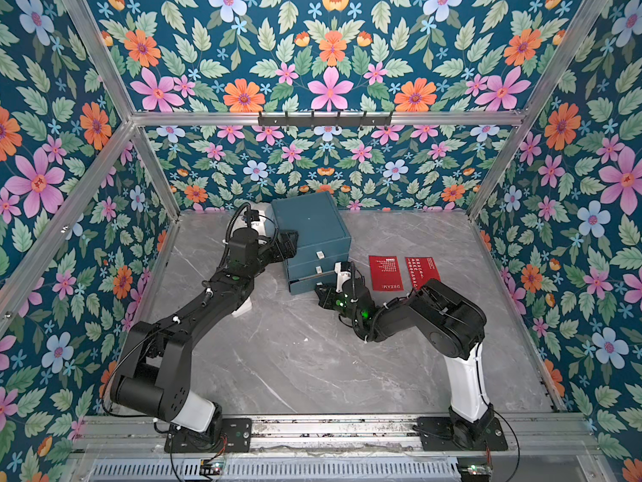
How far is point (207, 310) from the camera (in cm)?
54.4
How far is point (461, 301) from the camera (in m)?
0.57
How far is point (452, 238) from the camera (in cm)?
114.0
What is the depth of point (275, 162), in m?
1.09
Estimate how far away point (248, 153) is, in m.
1.06
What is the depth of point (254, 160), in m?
1.09
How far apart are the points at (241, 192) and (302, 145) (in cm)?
31.0
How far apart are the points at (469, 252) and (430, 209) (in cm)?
24.2
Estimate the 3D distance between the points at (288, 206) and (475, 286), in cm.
66.2
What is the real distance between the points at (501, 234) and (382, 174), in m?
0.47
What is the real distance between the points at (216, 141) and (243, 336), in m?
0.62
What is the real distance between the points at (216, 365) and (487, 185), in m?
1.10
